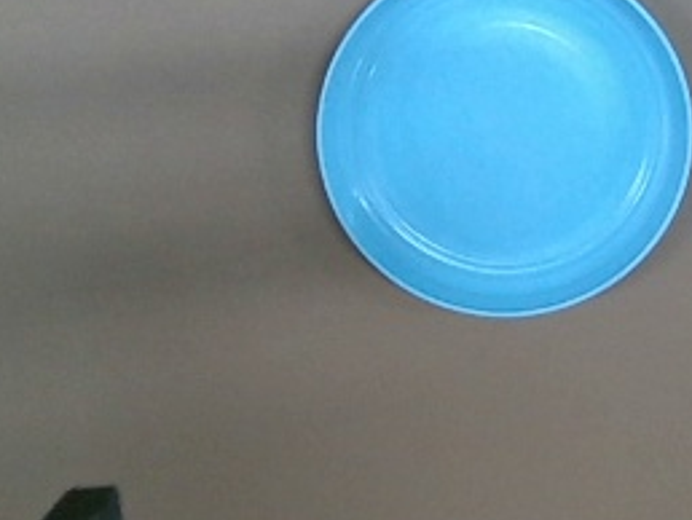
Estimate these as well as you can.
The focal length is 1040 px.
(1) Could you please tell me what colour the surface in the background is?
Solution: The surface is a brownish grey.
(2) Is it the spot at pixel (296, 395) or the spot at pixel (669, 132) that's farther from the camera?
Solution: The spot at pixel (296, 395)
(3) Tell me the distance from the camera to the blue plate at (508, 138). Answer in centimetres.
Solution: 55.1 cm
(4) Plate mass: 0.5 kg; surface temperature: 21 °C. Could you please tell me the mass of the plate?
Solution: 0.5 kg
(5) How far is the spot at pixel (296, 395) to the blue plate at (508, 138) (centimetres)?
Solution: 19.7 cm
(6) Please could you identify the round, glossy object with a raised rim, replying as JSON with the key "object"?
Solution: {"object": "plate"}
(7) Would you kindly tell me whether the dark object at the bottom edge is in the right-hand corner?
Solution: It is actually near the bottom left corner, not the right.
